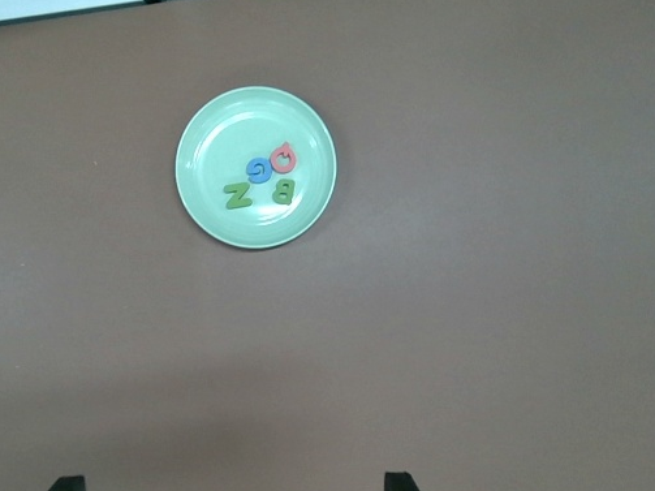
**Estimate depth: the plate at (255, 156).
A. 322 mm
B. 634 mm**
B.

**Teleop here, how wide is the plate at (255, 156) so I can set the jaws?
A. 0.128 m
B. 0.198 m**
B.

